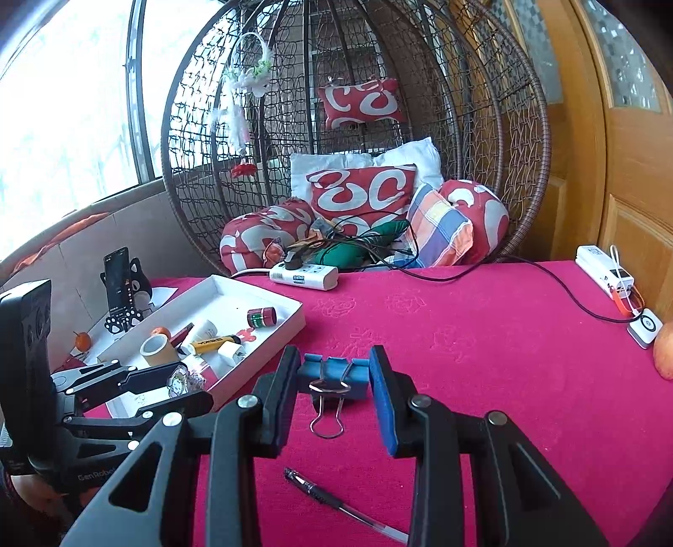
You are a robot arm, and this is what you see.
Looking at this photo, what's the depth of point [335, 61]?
Approximately 73.8 cm

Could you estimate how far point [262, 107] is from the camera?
Approximately 79.5 cm

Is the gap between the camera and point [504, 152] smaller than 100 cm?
Yes

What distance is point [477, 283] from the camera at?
Approximately 40.2 cm

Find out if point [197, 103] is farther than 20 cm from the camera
Yes

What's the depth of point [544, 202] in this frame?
Approximately 52.4 cm

